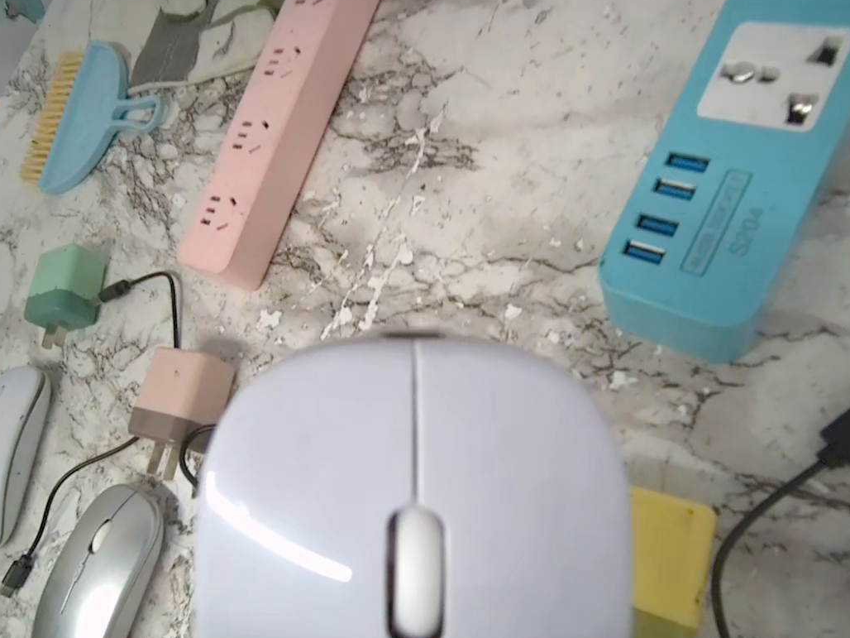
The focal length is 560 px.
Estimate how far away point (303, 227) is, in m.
0.298
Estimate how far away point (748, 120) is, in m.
0.175
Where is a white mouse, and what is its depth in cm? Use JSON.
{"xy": [411, 524], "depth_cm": 6.5}
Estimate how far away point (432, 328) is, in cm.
24.4
